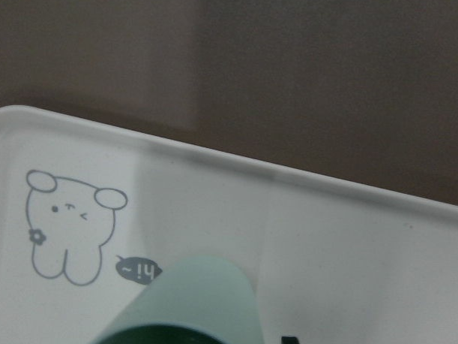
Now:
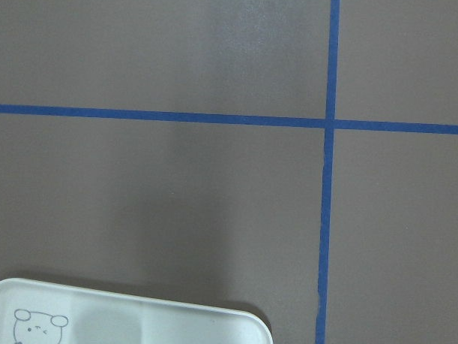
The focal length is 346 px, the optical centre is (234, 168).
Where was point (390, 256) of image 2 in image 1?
out of view
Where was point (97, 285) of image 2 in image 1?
[184, 139]
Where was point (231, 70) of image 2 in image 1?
out of view
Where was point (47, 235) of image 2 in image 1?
[88, 31]
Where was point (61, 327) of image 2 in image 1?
[113, 211]
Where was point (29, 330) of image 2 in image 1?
[55, 210]
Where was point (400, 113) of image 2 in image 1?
out of view
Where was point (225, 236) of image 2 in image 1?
[457, 58]
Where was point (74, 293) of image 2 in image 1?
[140, 148]
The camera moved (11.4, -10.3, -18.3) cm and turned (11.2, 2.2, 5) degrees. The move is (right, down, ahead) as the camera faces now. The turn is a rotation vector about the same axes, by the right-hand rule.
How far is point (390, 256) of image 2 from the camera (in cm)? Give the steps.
Same point in image 1: out of view, so can't triangulate
Depth ≈ 36.5 cm
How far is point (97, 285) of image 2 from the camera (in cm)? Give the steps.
Same point in image 1: (184, 139)
Lens distortion: small
Without the rotation = (184, 139) rotated by (-11.2, -2.2, -5) degrees = (171, 212)
Disparity in x = 171 - 97 = 74 px
Pixels from centre = 171 - 234 = -63 px
Depth = (focal length × move right - pixels from centre × move ahead) / disparity = (346 × 11.4 - (-63) × (-18.3)) / 74 = (3944.4 - 1152.9) / 74 = 2791.5 / 74 = 37.7 cm
